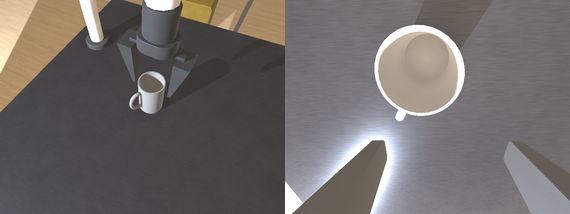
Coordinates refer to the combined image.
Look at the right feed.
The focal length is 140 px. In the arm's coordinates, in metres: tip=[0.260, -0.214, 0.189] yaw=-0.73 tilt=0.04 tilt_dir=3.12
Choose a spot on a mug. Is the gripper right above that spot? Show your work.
Mug: pixel (419, 71)
Where the gripper would land: (439, 82)
Gap right in the picture ~ -0.033 m
Gap up in the picture ~ 0.020 m
Picture right, in the arm's axes = (cos(yaw), sin(yaw)) = (cos(-0.73), sin(-0.73)) = (0.745, -0.667)
Picture up, in the arm's axes = (-sin(yaw), cos(yaw)) = (0.667, 0.745)
Move = gap right * picture right + gap up * picture up = -0.033 * (0.745, -0.667) + 0.020 * (0.667, 0.745) = (-0.011, 0.037) m
Goal = tip + move = (0.260, -0.214) + (-0.011, 0.037) = (0.249, -0.177) m
Length of the move = sqrt((-0.011)**2 + 0.037**2) = 0.039 m
Lined up (within 0.02 m)? 0.039 >= 0.02, so no
